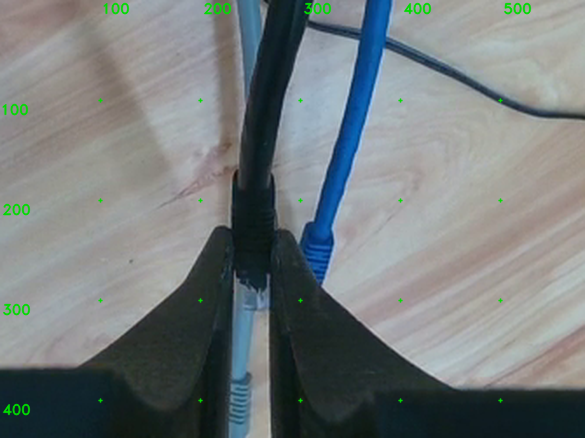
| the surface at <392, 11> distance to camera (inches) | 8.1 |
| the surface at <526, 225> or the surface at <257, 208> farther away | surface at <526, 225> |
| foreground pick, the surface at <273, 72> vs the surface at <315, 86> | surface at <273, 72> |
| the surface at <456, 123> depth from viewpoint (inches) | 8.9 |
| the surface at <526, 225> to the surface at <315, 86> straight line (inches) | 3.9 |
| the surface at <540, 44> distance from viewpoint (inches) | 8.9 |
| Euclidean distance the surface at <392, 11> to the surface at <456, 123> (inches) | 1.8 |
